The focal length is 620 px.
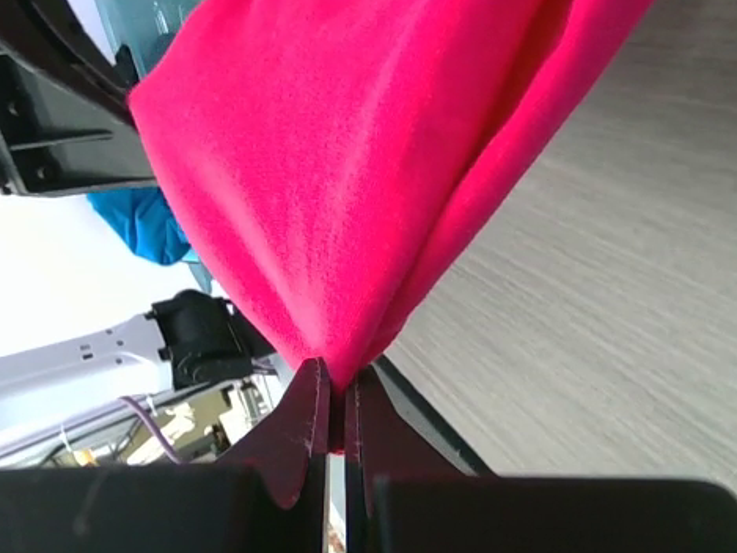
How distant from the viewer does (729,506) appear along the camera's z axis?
3.4cm

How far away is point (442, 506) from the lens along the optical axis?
0.108 feet

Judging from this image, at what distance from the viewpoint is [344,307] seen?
138 millimetres

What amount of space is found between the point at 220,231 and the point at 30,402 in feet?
1.38

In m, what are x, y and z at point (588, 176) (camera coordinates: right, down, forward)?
(0.071, -0.032, 0.202)

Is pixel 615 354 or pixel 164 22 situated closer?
pixel 615 354

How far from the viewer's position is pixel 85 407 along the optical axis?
1.772 feet

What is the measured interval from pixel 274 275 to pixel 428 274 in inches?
1.74

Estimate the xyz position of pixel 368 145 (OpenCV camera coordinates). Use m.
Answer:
(0.000, -0.031, 0.149)

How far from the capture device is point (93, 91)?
0.26 meters

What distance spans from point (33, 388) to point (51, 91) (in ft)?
1.09

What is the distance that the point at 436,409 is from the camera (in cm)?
40.4

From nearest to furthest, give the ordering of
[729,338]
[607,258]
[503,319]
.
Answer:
[729,338]
[607,258]
[503,319]

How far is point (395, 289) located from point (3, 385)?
19.14 inches

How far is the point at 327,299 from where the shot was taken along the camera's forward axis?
14.2cm

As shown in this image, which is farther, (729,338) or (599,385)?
(599,385)

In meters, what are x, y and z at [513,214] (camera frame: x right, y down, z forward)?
(0.057, -0.025, 0.247)

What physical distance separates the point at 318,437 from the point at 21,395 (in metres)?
0.50

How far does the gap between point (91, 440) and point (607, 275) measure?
768 mm

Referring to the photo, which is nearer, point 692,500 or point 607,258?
point 692,500

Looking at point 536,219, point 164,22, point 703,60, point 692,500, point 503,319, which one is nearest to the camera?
point 692,500

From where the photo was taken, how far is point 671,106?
6.46 inches

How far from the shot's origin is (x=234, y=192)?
0.594ft
